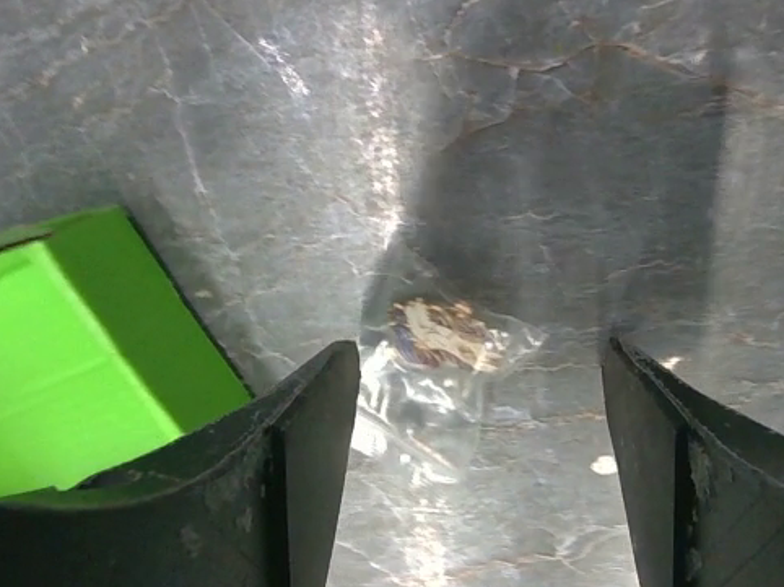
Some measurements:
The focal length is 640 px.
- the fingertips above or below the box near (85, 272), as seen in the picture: below
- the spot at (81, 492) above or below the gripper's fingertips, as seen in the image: below
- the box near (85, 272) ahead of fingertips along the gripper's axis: 0.008 m
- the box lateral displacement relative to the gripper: 0.084 m to the left
